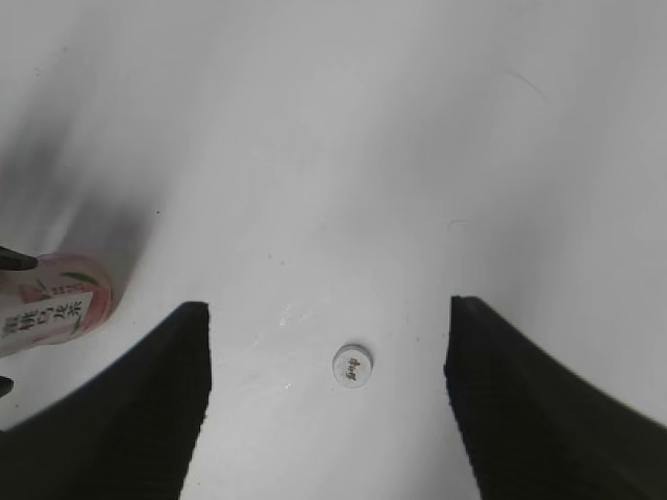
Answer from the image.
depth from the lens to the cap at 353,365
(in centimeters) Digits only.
38.7
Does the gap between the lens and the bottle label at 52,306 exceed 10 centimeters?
Yes
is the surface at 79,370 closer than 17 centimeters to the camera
No
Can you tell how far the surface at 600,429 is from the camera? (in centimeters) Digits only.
6.9
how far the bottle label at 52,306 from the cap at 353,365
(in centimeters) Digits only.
20.8
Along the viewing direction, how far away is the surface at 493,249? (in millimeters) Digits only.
386
